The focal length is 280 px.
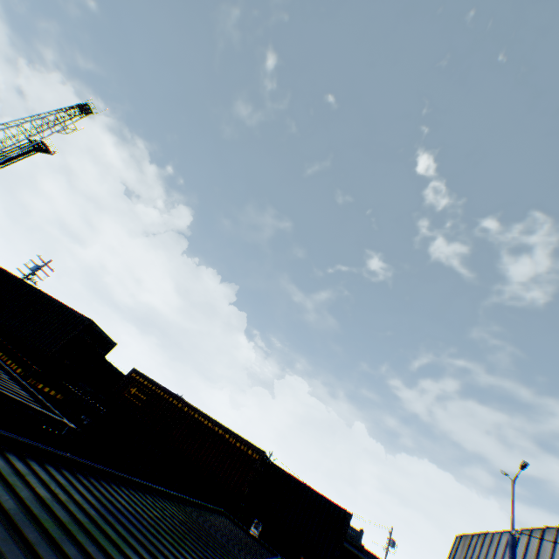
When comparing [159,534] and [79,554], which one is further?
[159,534]

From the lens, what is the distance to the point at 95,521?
305 cm

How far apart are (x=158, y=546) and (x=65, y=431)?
3811 mm

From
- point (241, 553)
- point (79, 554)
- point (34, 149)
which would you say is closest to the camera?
point (79, 554)

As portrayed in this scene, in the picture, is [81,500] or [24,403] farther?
[24,403]

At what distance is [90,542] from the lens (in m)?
2.57

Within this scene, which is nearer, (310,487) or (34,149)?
(310,487)

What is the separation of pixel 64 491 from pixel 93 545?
3.45 ft

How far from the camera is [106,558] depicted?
255cm

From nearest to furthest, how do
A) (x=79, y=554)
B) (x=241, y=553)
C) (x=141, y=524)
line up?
(x=79, y=554) < (x=141, y=524) < (x=241, y=553)

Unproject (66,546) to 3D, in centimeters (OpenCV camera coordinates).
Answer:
(-174, 218, 229)

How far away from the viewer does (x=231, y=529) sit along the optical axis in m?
8.32

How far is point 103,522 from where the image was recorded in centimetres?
312

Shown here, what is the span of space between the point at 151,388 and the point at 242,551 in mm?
16530

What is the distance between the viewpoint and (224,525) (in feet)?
26.8

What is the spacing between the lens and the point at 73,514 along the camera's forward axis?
2875 mm

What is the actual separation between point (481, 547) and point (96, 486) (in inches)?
1311

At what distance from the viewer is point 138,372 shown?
2156 centimetres

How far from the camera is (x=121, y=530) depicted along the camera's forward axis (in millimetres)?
3250

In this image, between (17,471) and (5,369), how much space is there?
6168 millimetres

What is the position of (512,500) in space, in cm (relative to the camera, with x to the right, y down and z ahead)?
(958, 908, 1151)

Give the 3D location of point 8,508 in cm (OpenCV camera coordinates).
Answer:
(-216, 183, 223)

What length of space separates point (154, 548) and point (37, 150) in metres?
60.4
